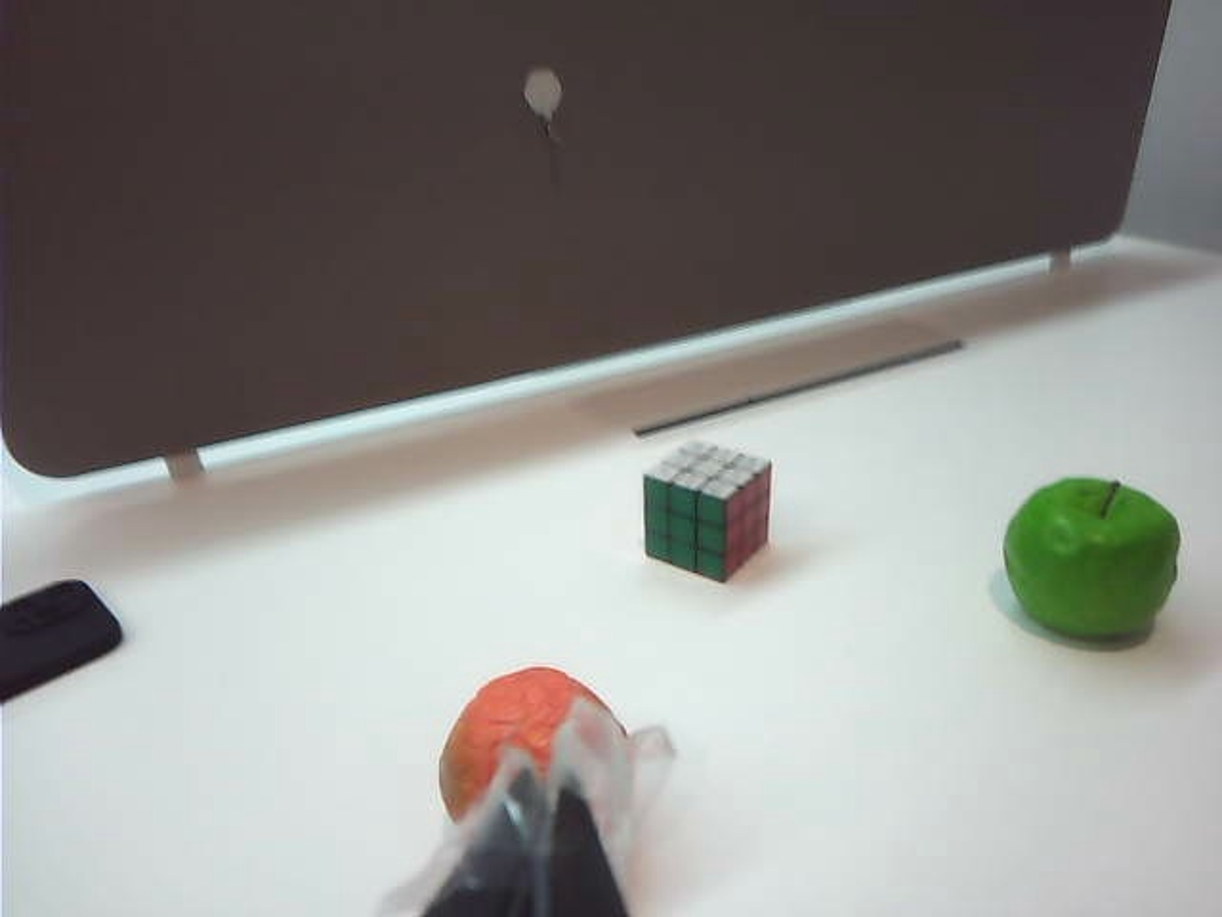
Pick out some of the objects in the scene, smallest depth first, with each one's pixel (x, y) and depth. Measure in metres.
- orange fruit: [524, 709]; 0.322 m
- green apple: [1087, 558]; 0.420 m
- rubik's cube: [705, 507]; 0.491 m
- dark grey panel: [224, 218]; 0.589 m

